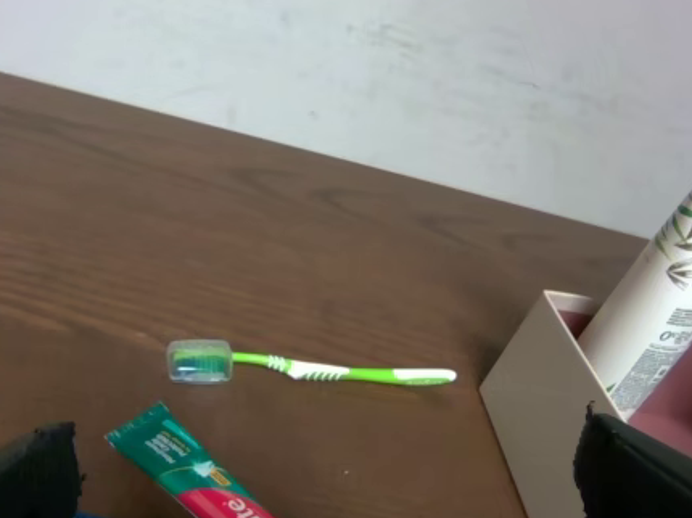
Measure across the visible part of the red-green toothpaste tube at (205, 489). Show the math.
Physical size ≈ 2.3 cm
Opposite edges: (187, 508), (224, 471)
Size in pixels = sqrt((224 - 187)^2 + (508 - 471)^2) = 52 px
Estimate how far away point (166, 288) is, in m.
0.364
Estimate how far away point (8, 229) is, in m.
0.371
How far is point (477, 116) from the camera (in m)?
0.589
